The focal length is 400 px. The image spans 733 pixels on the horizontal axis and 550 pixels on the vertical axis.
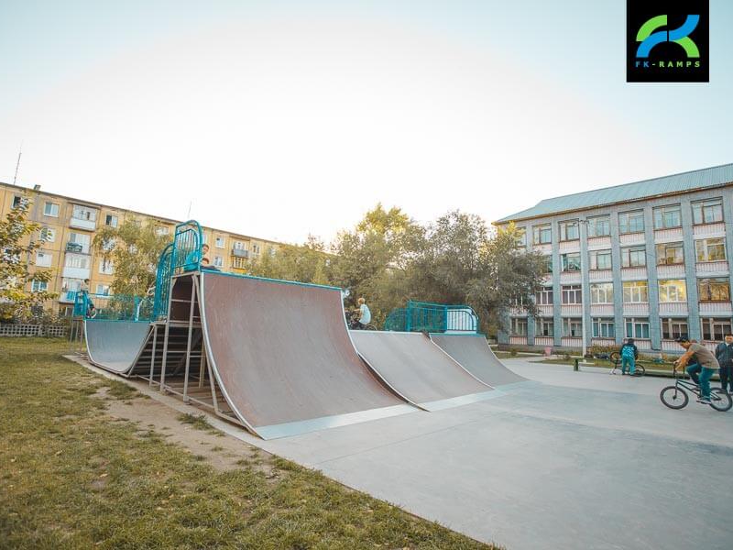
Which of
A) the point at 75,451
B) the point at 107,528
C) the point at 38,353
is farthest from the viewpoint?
the point at 38,353

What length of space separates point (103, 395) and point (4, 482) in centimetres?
445

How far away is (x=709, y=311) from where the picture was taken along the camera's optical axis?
89.3 feet

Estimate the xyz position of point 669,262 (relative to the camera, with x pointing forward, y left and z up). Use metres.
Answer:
(29.43, -22.21, 0.90)

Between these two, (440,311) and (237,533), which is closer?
(237,533)

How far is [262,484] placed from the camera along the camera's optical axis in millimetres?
3619

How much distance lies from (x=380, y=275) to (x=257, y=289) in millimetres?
24949

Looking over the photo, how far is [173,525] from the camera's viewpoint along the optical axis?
2.79 m

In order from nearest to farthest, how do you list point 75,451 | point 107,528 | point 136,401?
point 107,528, point 75,451, point 136,401

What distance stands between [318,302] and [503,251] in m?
20.8

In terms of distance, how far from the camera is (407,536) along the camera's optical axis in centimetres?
286

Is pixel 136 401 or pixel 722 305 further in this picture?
pixel 722 305

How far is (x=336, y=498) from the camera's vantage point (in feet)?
11.1

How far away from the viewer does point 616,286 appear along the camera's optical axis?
103ft

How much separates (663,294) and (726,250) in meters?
4.56

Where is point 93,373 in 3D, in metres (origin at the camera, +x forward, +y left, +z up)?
(9.98, 6.93, -2.51)

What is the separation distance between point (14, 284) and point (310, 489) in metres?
13.7

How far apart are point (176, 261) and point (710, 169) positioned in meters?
39.5

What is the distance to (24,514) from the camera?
9.26 ft

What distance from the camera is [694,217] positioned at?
2894cm

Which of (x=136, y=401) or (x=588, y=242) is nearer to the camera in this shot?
(x=136, y=401)

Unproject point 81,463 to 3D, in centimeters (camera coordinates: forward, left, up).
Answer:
(388, 283, -186)

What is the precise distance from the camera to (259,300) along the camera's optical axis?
7573mm
